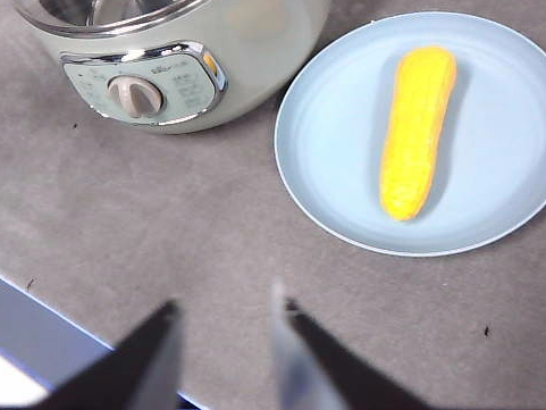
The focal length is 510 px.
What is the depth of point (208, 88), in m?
0.365
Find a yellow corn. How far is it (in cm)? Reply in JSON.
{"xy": [427, 69], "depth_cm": 35.9}
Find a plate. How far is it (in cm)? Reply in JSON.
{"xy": [507, 143], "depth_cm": 35.5}
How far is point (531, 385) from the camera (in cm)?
29.7
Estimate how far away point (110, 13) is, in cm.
45.2
